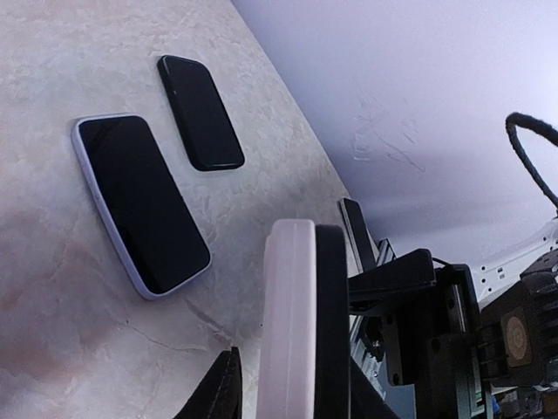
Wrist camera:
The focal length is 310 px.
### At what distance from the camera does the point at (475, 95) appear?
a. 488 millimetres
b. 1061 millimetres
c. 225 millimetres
a.

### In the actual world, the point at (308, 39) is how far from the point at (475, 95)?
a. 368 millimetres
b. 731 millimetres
a.

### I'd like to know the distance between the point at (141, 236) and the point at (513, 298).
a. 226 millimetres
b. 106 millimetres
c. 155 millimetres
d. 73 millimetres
a.

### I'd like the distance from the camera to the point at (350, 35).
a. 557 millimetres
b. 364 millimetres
a.

